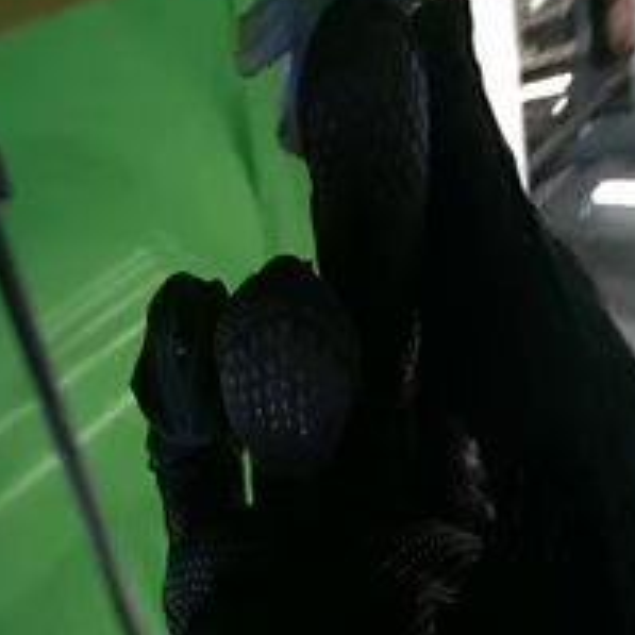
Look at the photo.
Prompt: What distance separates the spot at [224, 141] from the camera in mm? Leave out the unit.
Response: 1219

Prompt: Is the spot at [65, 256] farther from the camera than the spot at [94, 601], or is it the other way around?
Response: spot at [94, 601]

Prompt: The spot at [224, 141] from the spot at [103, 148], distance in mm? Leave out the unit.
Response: 359

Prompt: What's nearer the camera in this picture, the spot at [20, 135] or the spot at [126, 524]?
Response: spot at [20, 135]

